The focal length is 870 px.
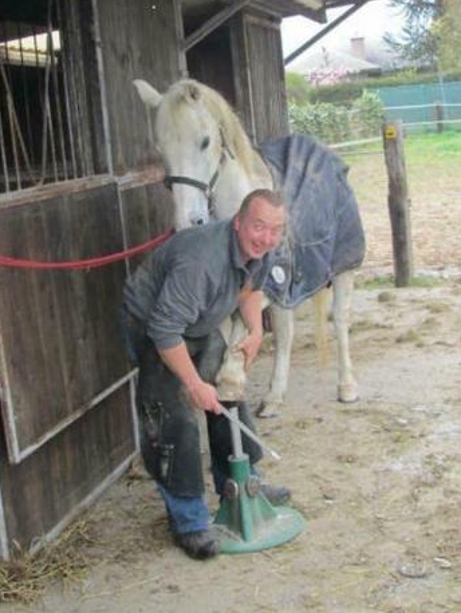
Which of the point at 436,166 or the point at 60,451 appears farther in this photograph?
the point at 436,166

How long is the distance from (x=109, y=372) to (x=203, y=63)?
390cm

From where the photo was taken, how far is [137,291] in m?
3.44

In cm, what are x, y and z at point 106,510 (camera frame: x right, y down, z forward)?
(-57, 93, 404)

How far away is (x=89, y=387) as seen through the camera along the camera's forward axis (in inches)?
155

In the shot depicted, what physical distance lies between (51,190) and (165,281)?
82 centimetres

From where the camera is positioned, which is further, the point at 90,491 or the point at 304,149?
the point at 304,149

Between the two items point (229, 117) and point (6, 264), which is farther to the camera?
point (229, 117)

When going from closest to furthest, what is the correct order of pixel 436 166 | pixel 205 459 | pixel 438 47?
pixel 205 459
pixel 436 166
pixel 438 47

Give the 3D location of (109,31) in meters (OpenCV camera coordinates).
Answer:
(-0.62, -1.40, 4.36)

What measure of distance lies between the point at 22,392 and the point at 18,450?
218mm

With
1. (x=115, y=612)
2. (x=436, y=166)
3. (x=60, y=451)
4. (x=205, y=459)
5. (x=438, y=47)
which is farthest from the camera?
(x=438, y=47)

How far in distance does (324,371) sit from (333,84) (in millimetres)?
32790

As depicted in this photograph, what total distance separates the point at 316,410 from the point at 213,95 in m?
2.07

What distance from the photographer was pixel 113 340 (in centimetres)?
422

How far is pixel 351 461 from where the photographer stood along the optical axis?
14.4 feet

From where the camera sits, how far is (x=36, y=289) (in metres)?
3.52

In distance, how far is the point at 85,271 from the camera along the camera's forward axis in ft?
13.0

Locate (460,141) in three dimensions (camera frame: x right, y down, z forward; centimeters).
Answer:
(608, -438, 2271)

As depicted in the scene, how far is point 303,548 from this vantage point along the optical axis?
139 inches

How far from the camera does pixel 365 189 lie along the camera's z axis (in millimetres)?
15796

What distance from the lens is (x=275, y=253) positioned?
164 inches

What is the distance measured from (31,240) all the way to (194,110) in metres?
0.97
